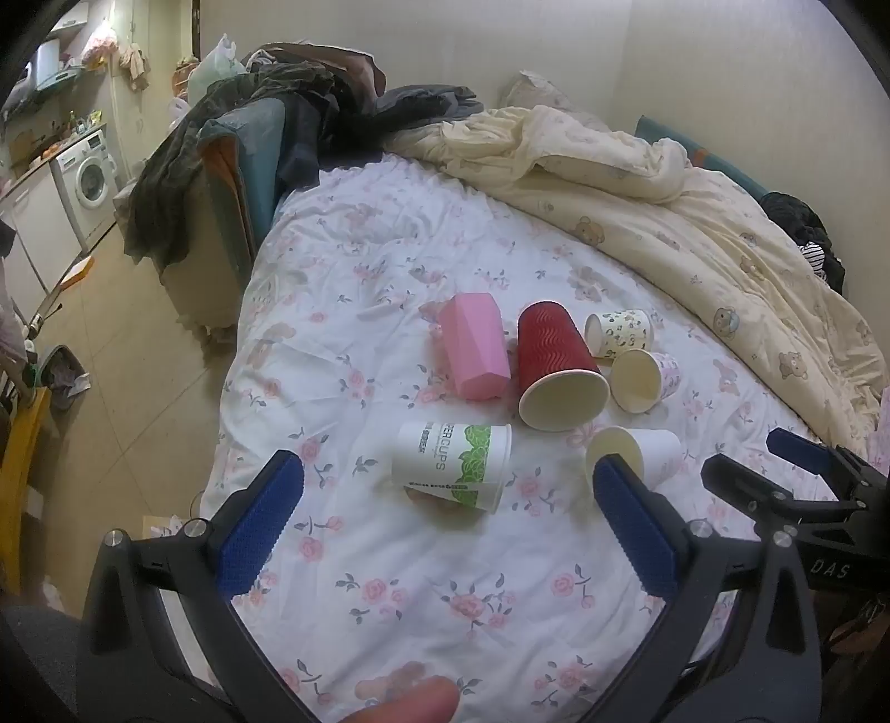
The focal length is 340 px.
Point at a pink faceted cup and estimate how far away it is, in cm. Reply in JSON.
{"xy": [476, 353], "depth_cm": 31.1}
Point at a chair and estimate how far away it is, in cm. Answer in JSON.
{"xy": [240, 166], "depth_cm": 36.3}
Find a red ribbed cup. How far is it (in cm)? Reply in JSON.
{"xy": [559, 364], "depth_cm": 28.5}
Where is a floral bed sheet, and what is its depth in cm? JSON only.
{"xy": [389, 600], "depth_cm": 19.4}
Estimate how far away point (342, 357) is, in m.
0.323
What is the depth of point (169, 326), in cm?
93.3
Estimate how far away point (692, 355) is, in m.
0.399
